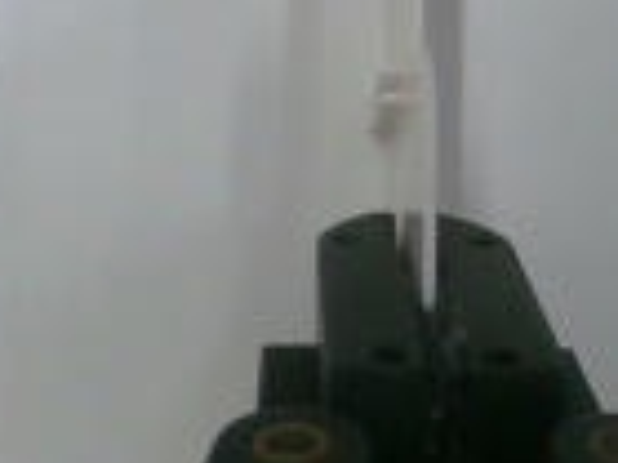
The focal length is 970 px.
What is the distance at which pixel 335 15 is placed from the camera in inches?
7.28

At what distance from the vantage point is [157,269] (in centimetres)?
17.7

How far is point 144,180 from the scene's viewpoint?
0.179 m

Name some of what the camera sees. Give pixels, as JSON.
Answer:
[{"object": "divider", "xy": [415, 149]}]

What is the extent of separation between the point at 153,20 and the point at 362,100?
4.1cm

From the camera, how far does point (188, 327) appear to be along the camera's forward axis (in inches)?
6.88

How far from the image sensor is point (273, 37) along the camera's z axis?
0.184 meters

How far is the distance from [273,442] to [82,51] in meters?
0.123

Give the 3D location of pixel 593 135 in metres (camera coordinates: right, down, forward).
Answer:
(0.054, -0.018, 0.185)

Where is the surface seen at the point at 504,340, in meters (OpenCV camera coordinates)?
(0.018, 0.010, 0.089)

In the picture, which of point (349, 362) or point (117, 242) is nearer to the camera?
point (349, 362)

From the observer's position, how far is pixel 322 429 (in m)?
0.078

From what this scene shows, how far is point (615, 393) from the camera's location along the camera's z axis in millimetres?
176

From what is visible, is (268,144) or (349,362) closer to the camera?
(349,362)

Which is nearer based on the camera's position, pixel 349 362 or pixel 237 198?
pixel 349 362

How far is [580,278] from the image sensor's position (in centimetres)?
18.0
